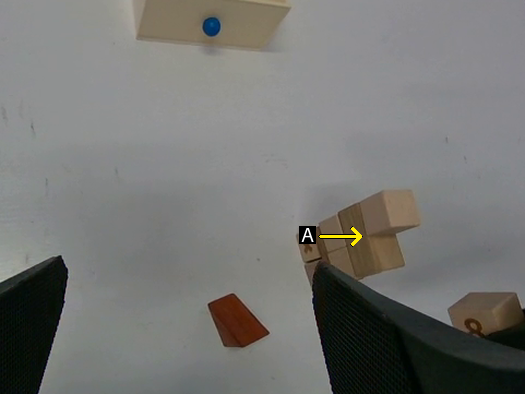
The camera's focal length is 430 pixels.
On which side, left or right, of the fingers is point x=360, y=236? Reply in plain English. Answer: I'd say right.
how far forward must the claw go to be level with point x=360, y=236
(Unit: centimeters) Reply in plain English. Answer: Roughly 13.4 centimeters ahead of the tips.
